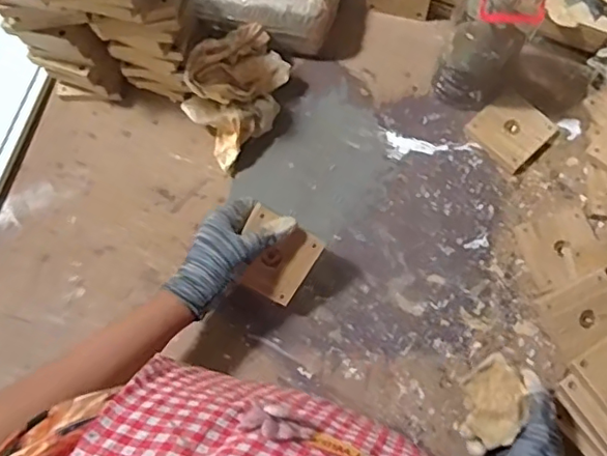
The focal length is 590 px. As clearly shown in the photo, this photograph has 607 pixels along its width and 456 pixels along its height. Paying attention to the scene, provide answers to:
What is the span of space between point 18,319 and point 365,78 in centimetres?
51.6

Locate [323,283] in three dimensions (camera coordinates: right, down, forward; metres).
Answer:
(0.025, 0.068, 0.715)

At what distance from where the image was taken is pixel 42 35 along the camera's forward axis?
669 millimetres

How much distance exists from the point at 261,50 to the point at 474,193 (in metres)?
0.32

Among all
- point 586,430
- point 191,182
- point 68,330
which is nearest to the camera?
point 586,430

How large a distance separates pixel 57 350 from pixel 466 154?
535 millimetres

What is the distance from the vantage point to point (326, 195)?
72.3 cm

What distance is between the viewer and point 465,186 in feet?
2.36

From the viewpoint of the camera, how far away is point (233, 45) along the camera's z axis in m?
0.71

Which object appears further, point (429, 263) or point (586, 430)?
point (429, 263)

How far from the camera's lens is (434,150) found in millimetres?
740

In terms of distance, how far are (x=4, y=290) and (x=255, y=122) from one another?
351 mm

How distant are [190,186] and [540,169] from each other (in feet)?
1.43

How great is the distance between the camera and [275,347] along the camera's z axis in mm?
650

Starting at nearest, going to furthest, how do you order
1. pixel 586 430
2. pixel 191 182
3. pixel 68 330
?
pixel 586 430, pixel 68 330, pixel 191 182

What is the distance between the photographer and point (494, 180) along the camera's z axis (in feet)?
2.38

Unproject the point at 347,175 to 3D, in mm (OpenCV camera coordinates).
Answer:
(55, -65, 730)

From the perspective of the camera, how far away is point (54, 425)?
29.0 cm

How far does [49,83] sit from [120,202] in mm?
198

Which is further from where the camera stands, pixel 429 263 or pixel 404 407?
pixel 429 263

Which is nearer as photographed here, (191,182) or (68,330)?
(68,330)

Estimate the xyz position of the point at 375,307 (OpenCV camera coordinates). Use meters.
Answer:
(0.082, 0.090, 0.665)

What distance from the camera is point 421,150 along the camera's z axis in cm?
74.2
